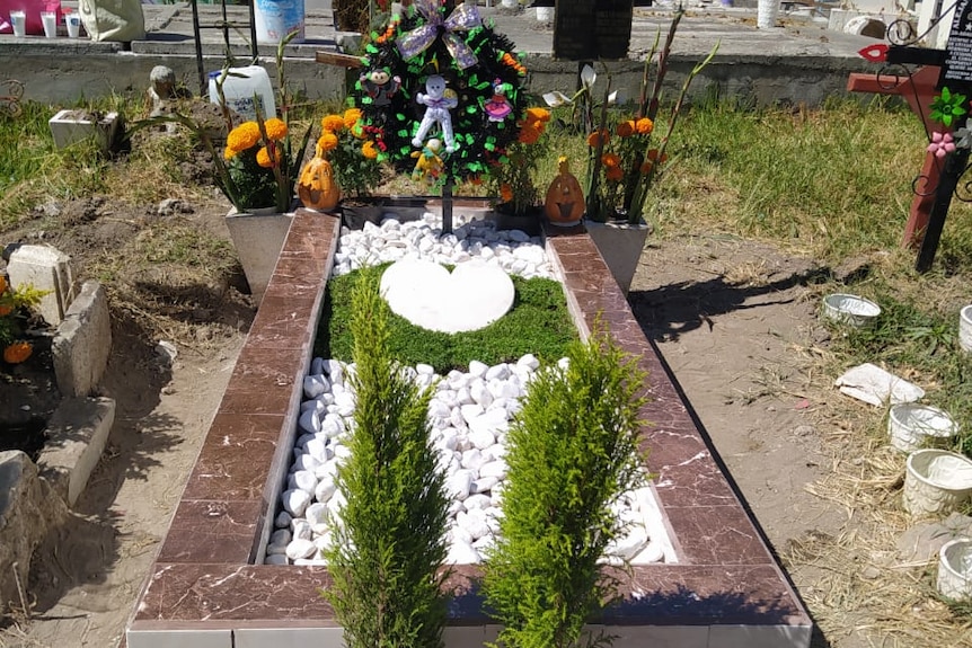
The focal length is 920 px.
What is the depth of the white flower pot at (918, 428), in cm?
420.7
